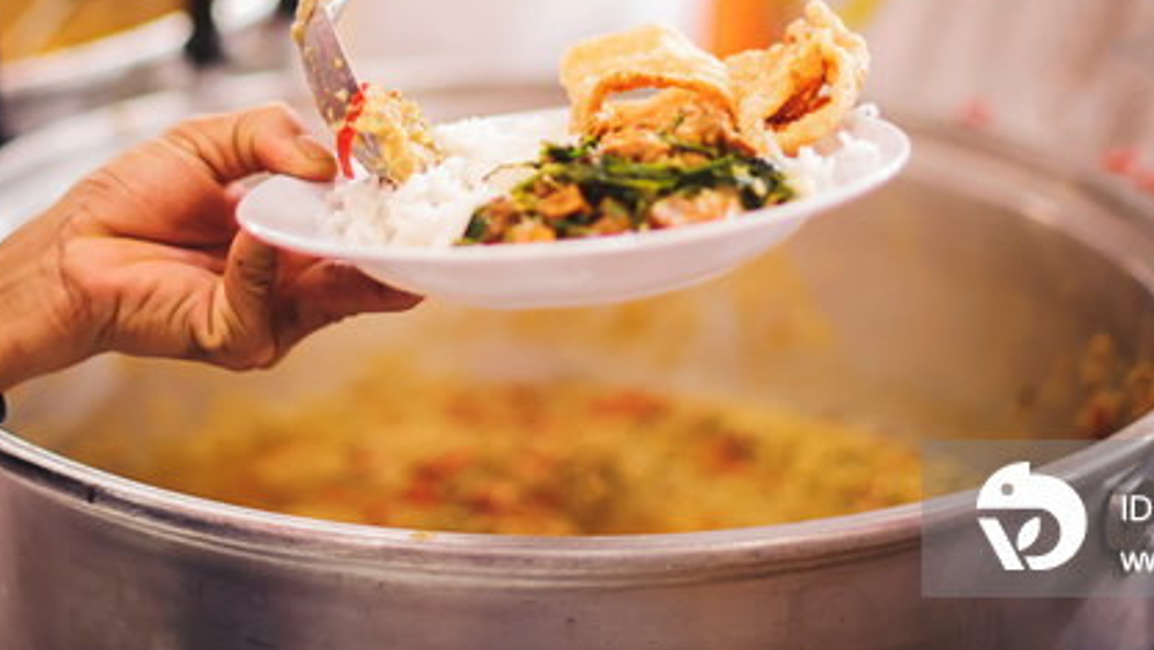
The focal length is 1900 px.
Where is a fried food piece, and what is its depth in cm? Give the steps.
Pixel: (640, 73)
Opposite edges: (560, 78), (726, 76)
Apparent span = sqrt((726 - 560)^2 + (78 - 76)^2) = 166 px
Real span ≈ 6.3 cm
Depth = focal length * real span / apparent span = 1900 * 6.3 / 166 = 72.1 cm
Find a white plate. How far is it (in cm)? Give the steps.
Pixel: (568, 258)
Opposite edges: (242, 225), (906, 159)
Apparent span = sqrt((906 - 242)^2 + (225 - 159)^2) = 667 px
Real span ≈ 22.6 cm
Depth = focal length * real span / apparent span = 1900 * 22.6 / 667 = 64.4 cm
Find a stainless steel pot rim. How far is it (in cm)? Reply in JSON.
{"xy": [541, 554], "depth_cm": 62.3}
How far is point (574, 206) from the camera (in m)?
0.671
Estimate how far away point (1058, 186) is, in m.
0.953
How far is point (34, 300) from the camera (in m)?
0.728
